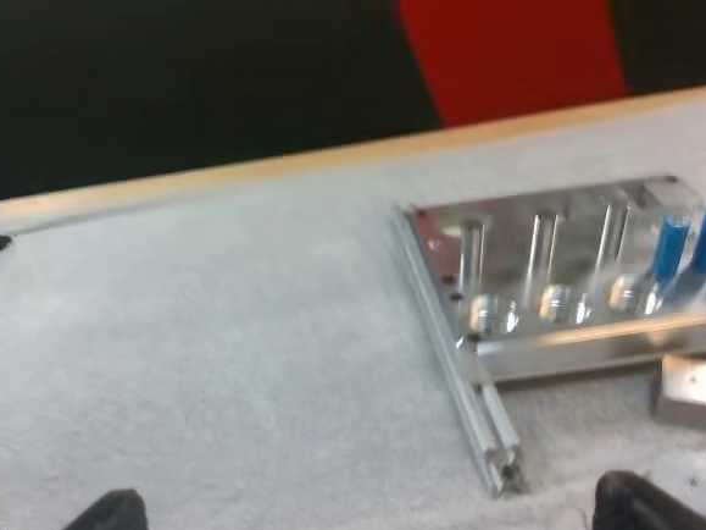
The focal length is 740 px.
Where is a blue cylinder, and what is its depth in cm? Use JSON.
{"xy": [676, 226], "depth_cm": 52.4}
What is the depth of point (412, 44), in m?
1.118
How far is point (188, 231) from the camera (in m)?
0.742
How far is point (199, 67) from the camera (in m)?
1.068
